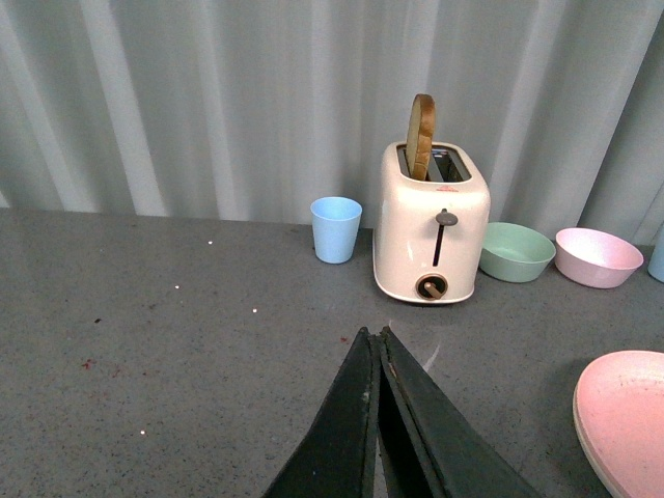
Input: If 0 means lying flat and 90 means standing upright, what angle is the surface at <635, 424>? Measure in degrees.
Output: 6
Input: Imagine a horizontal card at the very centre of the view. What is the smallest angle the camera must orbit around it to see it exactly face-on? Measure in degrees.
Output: 59
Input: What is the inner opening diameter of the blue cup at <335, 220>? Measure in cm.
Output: 7.2
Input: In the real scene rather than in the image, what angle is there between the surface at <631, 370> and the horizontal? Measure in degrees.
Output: 54
